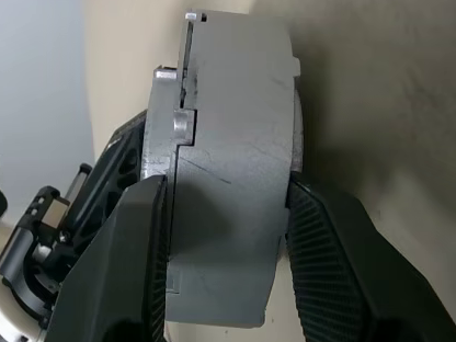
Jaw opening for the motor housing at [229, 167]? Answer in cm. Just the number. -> 3.1
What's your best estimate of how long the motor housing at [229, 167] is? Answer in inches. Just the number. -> 3.1
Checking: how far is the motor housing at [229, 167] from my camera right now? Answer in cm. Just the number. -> 9.1
